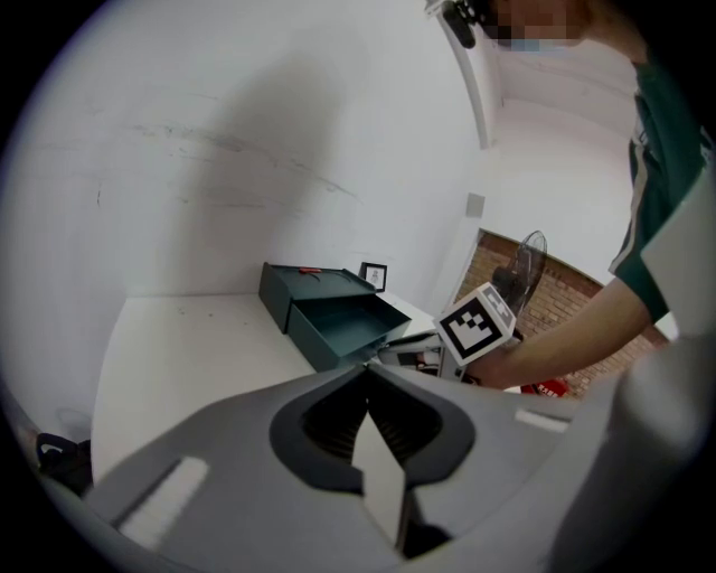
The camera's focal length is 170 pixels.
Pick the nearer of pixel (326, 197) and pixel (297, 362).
pixel (297, 362)
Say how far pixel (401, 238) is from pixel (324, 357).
60.0 centimetres
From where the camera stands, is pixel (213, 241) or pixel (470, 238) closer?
pixel (213, 241)
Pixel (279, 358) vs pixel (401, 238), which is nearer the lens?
pixel (279, 358)
